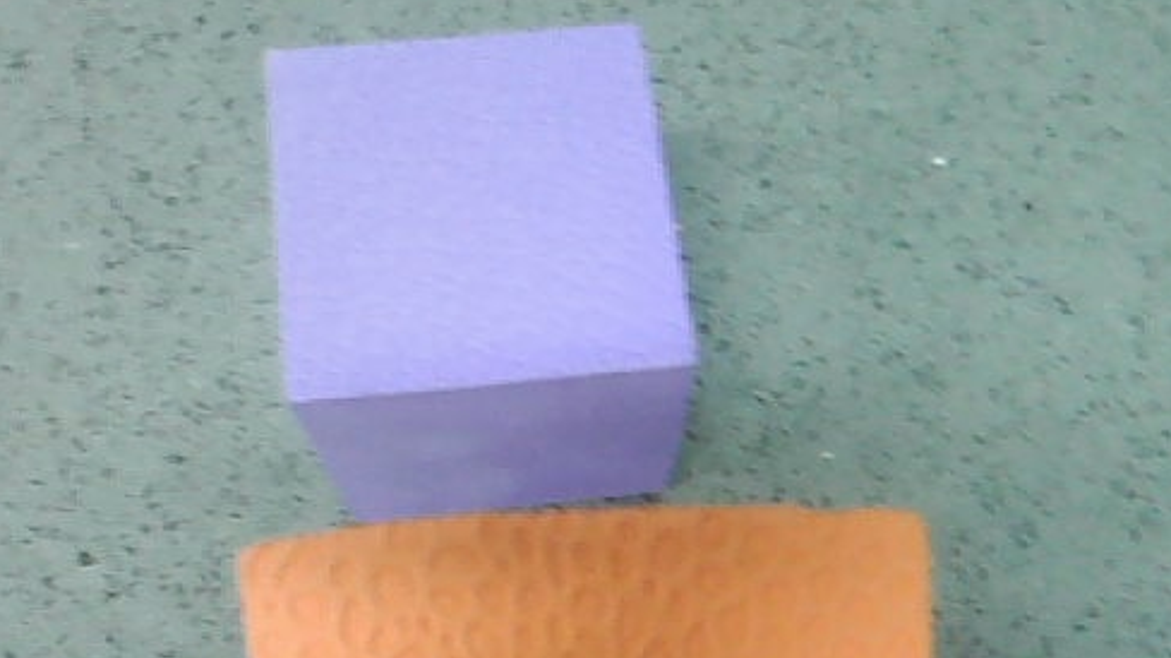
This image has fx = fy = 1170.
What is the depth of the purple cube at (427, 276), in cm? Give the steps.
Actual size: about 5.9 cm
Opposite edges: (281, 288), (680, 258)
Apparent size = sqrt((680 - 281)^2 + (288 - 258)^2) = 400 px
Distance from the camera = focal length * actual size / apparent size = 1170 * 5.9 / 400 = 17.3 cm
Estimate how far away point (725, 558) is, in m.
0.098
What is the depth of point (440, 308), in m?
0.172
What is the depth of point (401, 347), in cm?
17.0
